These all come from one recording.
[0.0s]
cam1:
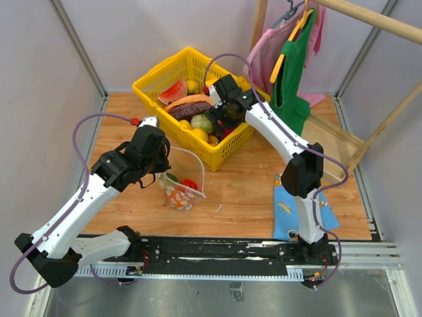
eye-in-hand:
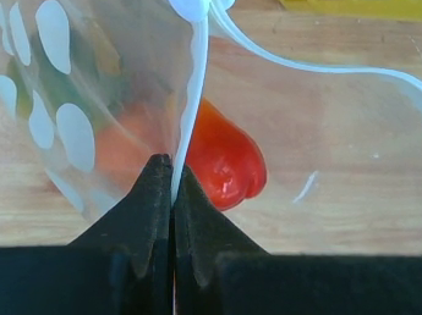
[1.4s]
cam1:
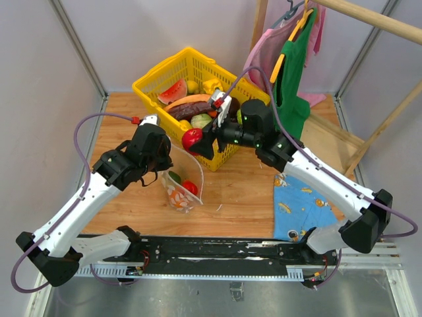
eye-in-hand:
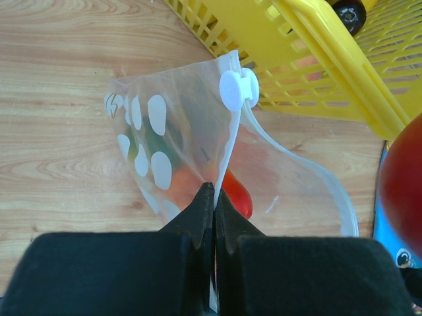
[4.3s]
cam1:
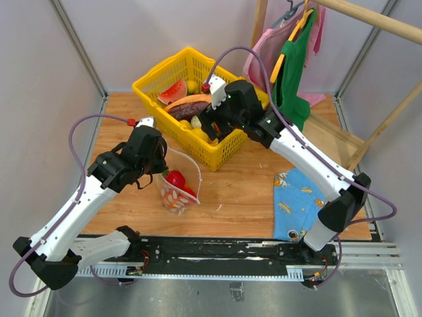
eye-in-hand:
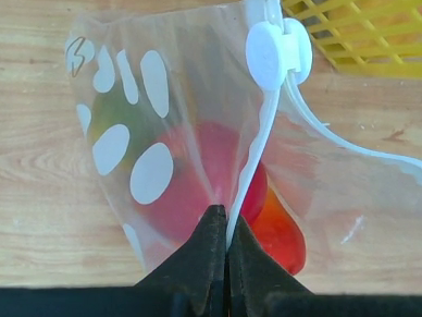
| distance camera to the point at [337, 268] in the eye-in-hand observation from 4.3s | 40.9 cm |
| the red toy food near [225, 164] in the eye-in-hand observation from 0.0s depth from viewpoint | 26.9 cm |
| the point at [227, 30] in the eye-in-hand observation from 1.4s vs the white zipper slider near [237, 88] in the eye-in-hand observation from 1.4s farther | the point at [227, 30] in the eye-in-hand observation from 1.4s |
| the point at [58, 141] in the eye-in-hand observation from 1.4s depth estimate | 33.1 cm |
